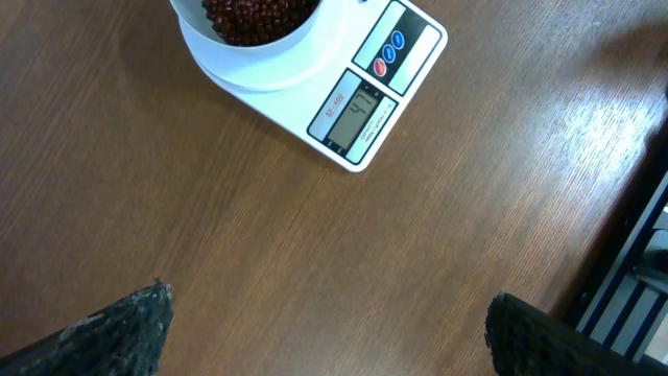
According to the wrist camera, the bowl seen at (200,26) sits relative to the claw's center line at seven centimetres up.
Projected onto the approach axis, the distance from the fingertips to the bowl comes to twenty centimetres.
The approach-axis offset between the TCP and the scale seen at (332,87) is twenty-three centimetres.
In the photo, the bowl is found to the left of the gripper.
